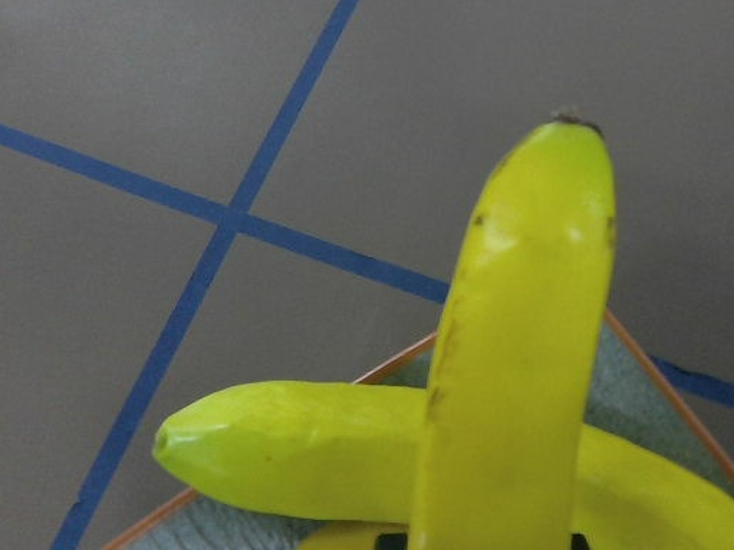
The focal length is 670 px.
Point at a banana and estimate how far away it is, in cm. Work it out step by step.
Pixel: (514, 352)
Opposite edges: (441, 328), (594, 351)
Span in the image = √((594 - 441)² + (351 - 328)²) = 155 px
Real span ≈ 3.0 cm
Depth = focal length × real span / span in the image = 670 × 3.0 / 155 = 13.0 cm
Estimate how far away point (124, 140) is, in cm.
33.7
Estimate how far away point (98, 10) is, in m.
0.368
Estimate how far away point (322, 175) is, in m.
0.326
